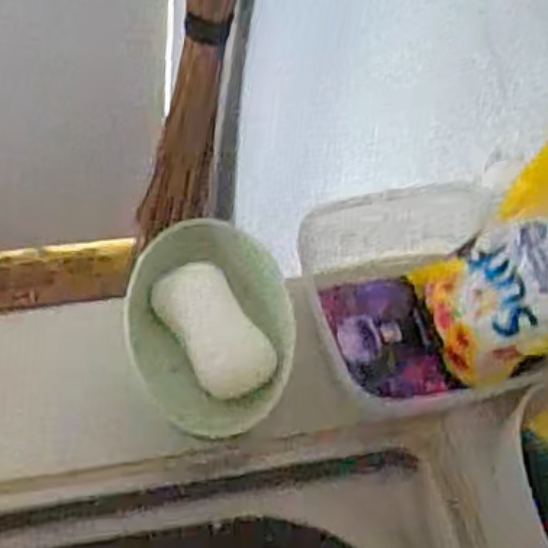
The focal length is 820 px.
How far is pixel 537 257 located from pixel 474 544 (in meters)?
0.151

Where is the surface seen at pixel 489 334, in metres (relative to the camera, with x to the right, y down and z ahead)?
(0.112, 0.032, 0.445)

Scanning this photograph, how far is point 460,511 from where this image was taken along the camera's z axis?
0.444 meters

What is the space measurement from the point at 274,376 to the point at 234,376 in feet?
0.070

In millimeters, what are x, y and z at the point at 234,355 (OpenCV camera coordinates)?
(-21, 44, 437)

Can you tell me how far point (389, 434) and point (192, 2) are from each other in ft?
0.823

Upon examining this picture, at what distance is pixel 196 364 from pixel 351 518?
11.7 centimetres

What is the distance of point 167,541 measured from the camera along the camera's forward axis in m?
0.432

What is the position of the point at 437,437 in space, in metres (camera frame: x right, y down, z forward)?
(0.088, 0.089, 0.457)

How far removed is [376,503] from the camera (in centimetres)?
44.9

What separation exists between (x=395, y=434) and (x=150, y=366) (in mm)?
140

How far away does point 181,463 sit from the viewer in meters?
0.435

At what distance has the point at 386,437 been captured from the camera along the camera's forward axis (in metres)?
0.460

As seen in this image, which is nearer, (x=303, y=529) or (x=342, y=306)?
(x=303, y=529)

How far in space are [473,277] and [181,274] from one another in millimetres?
158

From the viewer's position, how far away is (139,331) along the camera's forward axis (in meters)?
0.447

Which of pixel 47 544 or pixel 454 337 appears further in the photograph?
pixel 454 337

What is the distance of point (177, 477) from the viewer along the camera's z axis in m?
0.434

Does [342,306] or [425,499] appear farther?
[342,306]

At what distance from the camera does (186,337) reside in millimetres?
443

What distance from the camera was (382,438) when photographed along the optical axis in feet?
1.510
